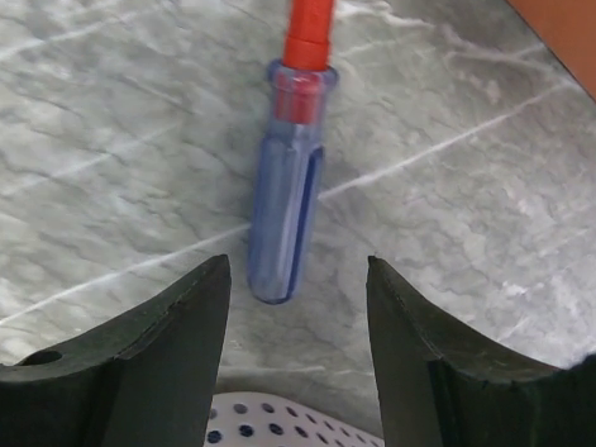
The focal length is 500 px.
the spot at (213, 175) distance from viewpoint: 16 cm
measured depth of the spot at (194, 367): 11 cm
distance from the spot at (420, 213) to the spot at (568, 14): 9 cm
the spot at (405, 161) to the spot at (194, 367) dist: 11 cm
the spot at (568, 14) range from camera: 13 cm
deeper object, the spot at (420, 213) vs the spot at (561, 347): the spot at (561, 347)
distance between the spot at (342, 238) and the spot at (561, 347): 17 cm
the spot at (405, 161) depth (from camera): 18 cm
